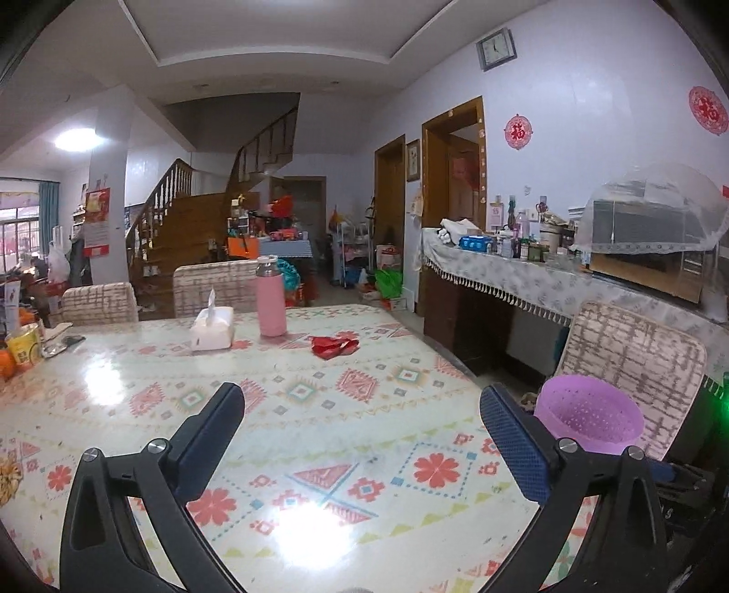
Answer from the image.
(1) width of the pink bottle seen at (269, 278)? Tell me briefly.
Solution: 64 millimeters
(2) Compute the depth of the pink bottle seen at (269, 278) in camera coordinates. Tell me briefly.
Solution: Close to 596 millimeters.
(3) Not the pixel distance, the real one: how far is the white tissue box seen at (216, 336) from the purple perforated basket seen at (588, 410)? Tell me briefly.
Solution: 778 millimeters or so.
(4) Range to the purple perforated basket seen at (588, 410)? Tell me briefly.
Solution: 380 millimeters from the camera.
